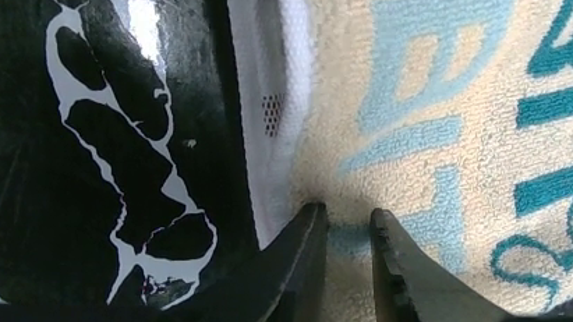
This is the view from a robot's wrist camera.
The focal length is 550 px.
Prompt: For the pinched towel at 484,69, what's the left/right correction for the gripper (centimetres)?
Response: 3.8 centimetres right

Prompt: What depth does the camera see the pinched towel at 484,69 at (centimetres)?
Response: 14.7 centimetres

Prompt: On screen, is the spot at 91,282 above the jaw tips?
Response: no

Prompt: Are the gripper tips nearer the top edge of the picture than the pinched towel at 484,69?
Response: no

